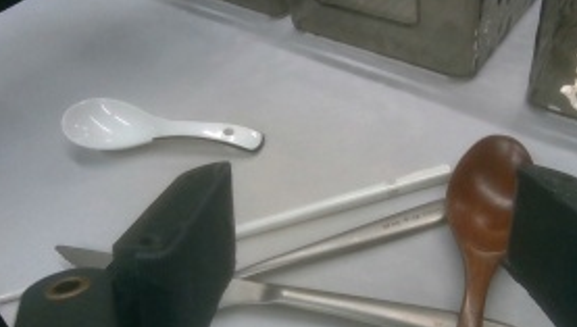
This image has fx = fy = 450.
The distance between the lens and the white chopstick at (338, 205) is 23.7 cm.
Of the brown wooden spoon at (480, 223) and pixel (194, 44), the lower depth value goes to the brown wooden spoon at (480, 223).
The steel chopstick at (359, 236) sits 21.9 cm from the camera.
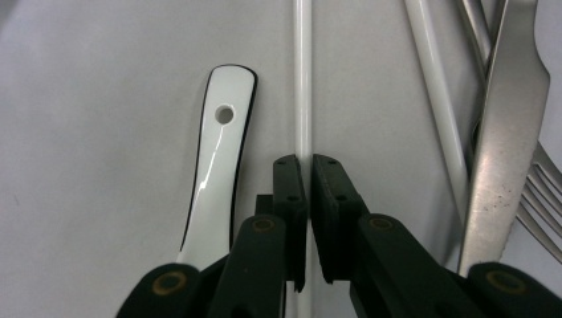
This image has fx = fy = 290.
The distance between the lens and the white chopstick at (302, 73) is 10.7 cm.
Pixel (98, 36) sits 10.7 cm from the camera.
